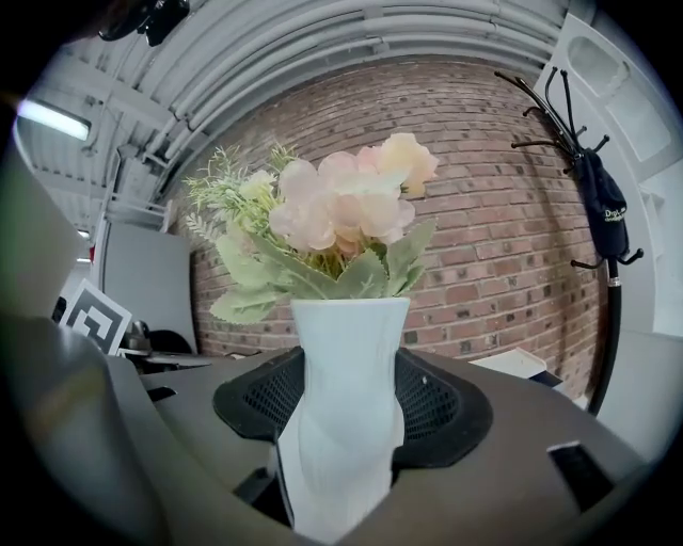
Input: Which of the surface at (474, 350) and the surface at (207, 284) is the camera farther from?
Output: surface at (207, 284)
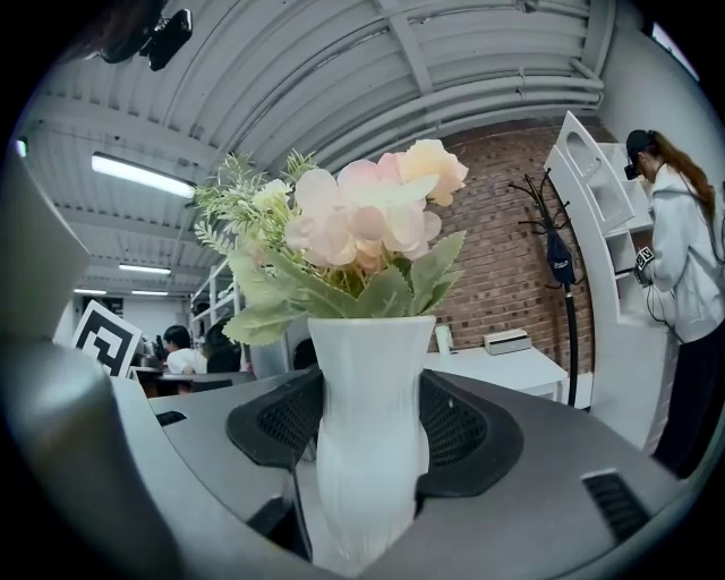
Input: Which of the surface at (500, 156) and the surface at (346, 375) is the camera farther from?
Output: surface at (500, 156)
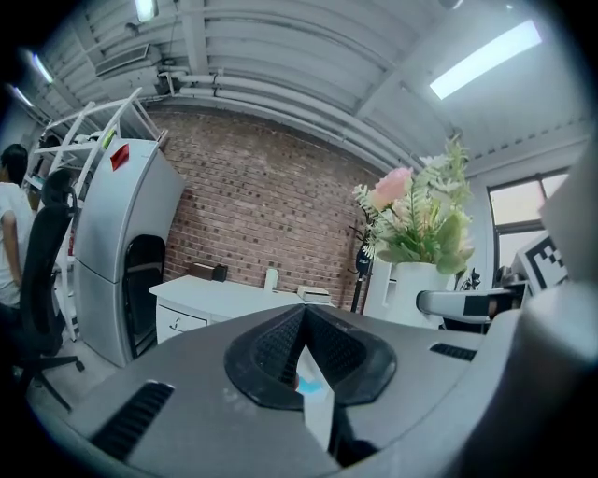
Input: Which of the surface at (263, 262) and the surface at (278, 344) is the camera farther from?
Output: surface at (263, 262)
